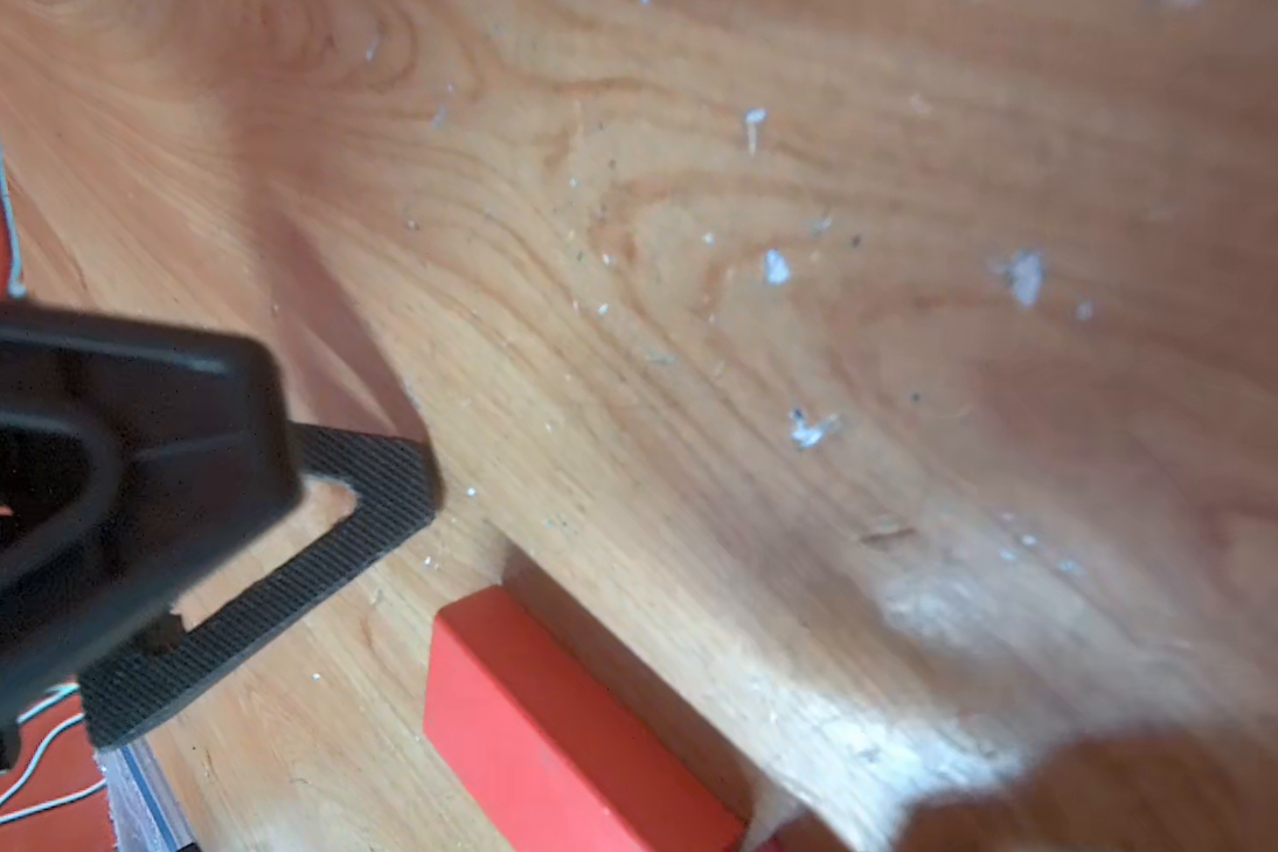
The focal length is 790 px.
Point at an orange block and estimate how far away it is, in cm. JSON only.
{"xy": [622, 832], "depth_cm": 11.2}
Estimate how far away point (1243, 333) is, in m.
0.065
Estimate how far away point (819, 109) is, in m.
0.086
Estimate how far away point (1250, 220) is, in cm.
6.3
